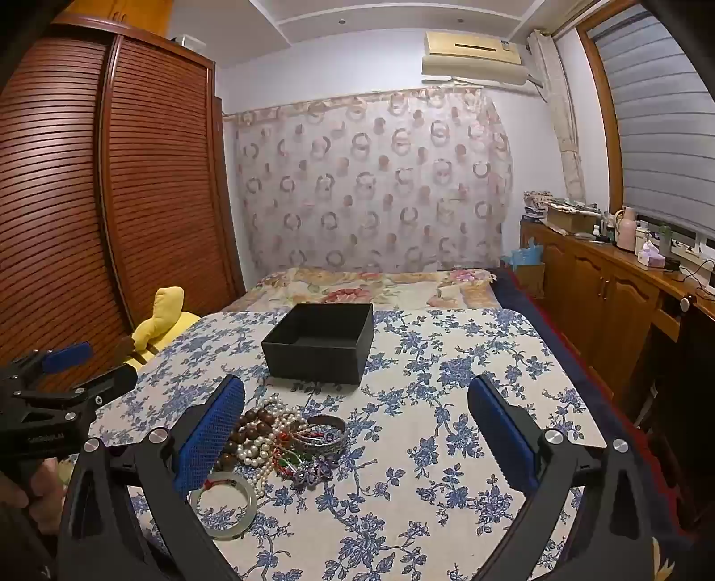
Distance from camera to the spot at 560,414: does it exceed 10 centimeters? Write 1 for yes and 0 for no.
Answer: 1
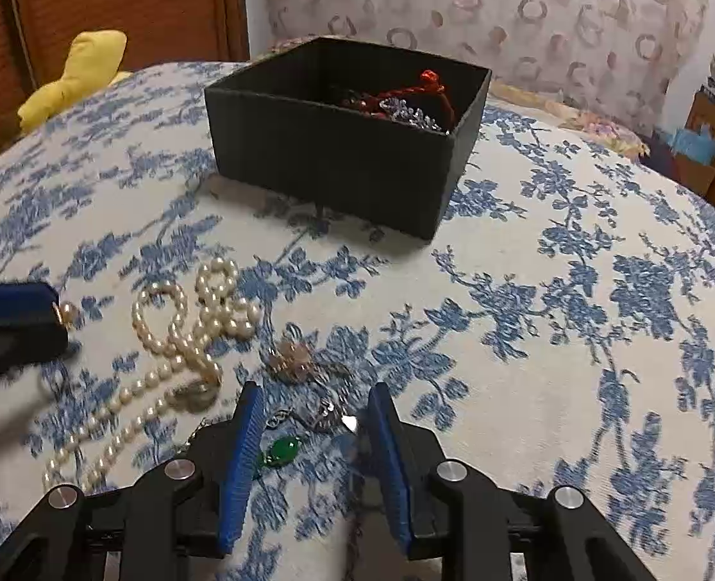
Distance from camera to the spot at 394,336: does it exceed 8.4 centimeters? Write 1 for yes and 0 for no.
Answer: 1
